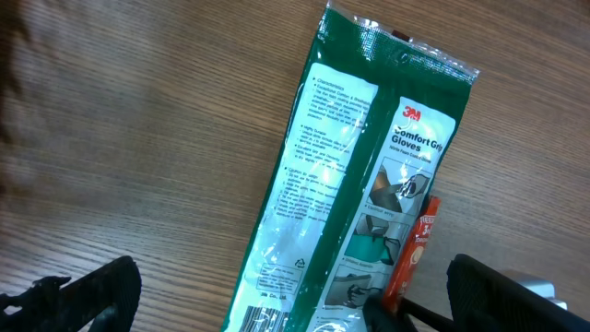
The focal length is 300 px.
In normalised coordinates running from -1 at the right edge to +1 at the left edge, is the red packet @ (418, 236)'s horizontal coordinate negative or positive?
negative

From the camera's perspective, should a hand pushing the package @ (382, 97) sideways toward the gripper start on its right or left side?
right

